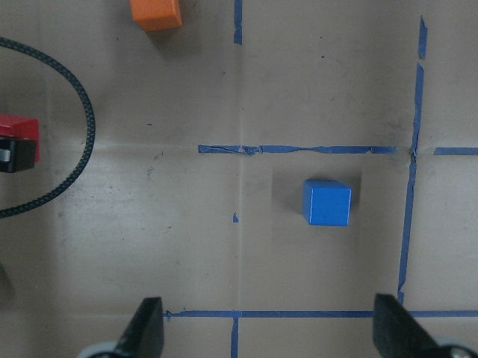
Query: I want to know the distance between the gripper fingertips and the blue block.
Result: about 27.8 centimeters
